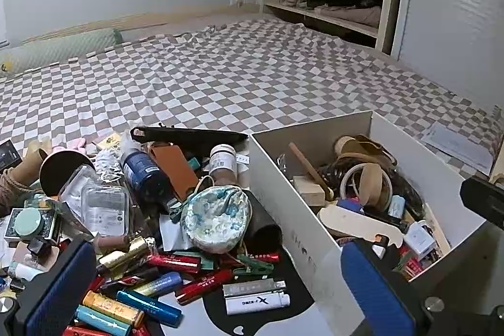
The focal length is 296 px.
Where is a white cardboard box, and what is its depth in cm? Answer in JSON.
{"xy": [296, 251], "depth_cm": 35.9}
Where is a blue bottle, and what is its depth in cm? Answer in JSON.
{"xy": [144, 175], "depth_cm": 40.4}
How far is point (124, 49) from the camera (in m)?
1.118
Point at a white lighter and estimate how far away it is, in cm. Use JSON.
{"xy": [257, 303], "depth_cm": 32.3}
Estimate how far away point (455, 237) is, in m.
0.340
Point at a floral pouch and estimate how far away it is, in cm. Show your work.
Pixel: (216, 219)
Edge pixels: (190, 241), (246, 193)
Apparent span = √((246 - 190)² + (241 - 193)²) = 74 px
Physical span ≈ 9.9 cm
Depth = focal length · physical span / apparent span = 296 · 9.9 / 74 = 39.6 cm
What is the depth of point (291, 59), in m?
1.029
